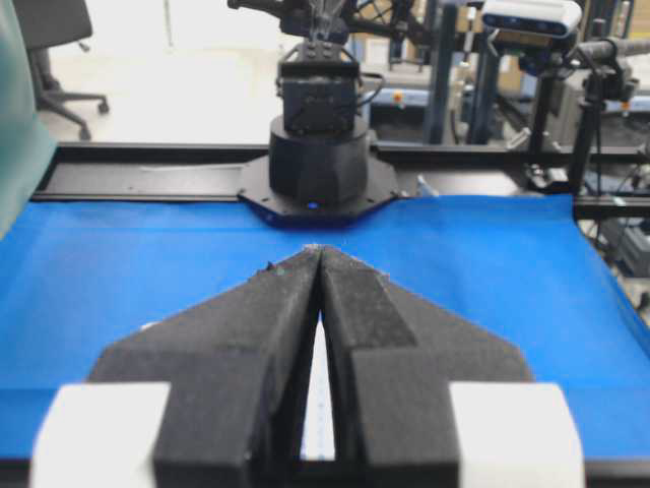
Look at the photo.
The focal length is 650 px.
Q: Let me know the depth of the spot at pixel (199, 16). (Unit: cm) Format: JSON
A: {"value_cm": 398}
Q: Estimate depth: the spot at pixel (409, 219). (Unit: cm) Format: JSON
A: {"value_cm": 77}
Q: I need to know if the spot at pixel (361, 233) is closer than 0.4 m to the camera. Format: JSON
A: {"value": false}
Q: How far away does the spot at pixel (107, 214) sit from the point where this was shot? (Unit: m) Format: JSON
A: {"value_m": 0.78}
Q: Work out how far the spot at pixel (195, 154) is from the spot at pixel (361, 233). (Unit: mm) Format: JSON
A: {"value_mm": 303}
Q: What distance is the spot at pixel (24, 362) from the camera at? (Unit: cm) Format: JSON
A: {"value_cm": 9}
